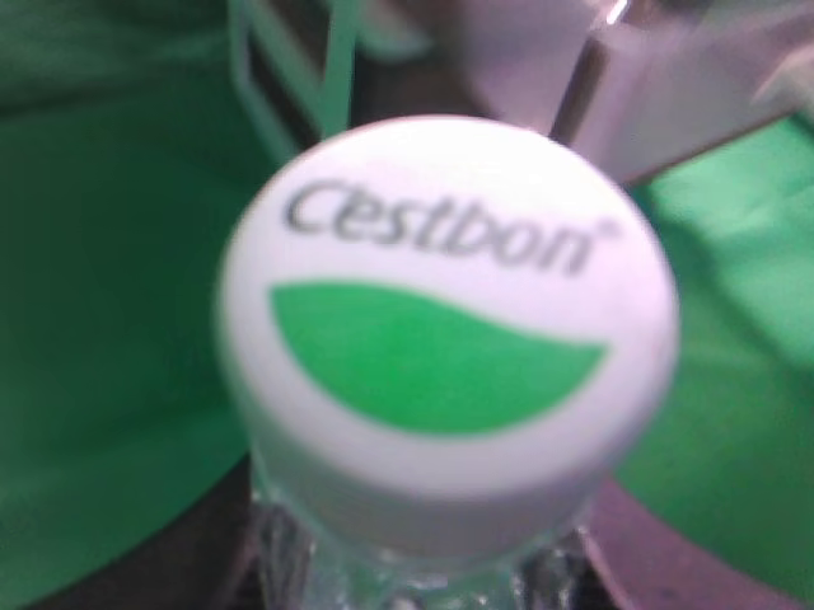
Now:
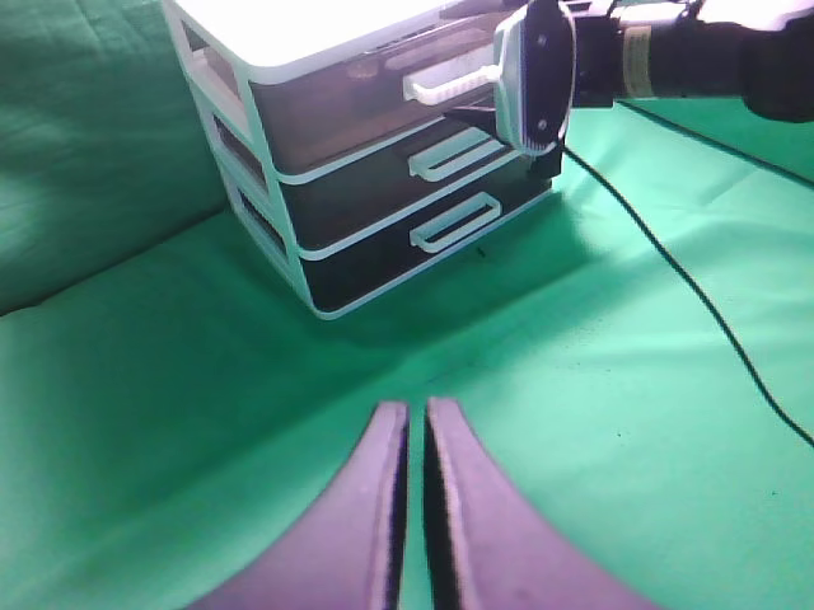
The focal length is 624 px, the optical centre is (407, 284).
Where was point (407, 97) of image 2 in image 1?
out of view
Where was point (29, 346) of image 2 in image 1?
out of view
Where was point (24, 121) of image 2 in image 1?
out of view
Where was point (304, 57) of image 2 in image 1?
out of view
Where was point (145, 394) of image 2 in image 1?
[72, 281]
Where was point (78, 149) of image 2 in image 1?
out of view
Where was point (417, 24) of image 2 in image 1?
out of view
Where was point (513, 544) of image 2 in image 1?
on the gripper
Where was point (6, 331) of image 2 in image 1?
out of view
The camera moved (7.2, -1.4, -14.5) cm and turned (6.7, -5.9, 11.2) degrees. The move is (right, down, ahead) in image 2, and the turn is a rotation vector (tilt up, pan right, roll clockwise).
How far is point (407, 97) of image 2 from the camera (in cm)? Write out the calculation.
In image 1: out of view, so can't triangulate
Estimated depth ~ 53.4 cm
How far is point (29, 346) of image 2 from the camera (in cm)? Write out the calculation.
In image 1: out of view, so can't triangulate
Estimated depth ~ 66.9 cm
